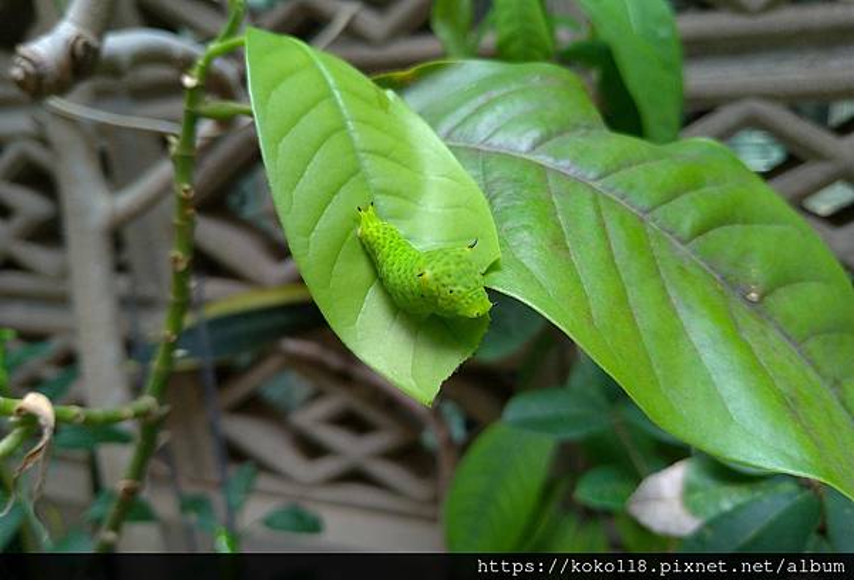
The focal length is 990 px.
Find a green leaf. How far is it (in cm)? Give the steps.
Location: (346, 174)
Opposite edges: (286, 37), (443, 379)
Apparent size = √((443 - 286)² + (379 - 37)²) = 376 px
Physical size ≈ 8.7 cm
Depth = focal length × physical size / apparent size = 990 × 8.7 / 376 = 22.9 cm
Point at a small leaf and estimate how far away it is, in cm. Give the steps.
Location: (760, 525)
Opposite edges: (682, 545), (820, 510)
Apparent size = √((820 - 682)² + (545 - 510)²) = 142 px
Physical size ≈ 4.4 cm
Depth = focal length × physical size / apparent size = 990 × 4.4 / 142 = 30.7 cm
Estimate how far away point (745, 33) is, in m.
0.419
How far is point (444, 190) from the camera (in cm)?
23.3
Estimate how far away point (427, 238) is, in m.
0.228
